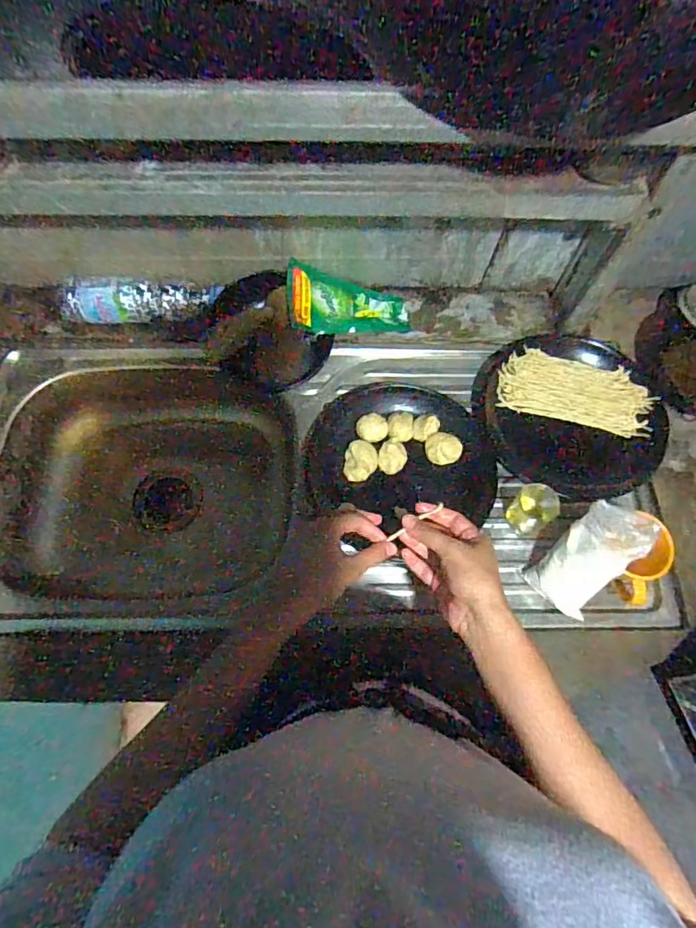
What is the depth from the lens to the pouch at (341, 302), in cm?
77.4
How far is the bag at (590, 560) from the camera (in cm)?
61.9
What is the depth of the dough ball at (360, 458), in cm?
71.2
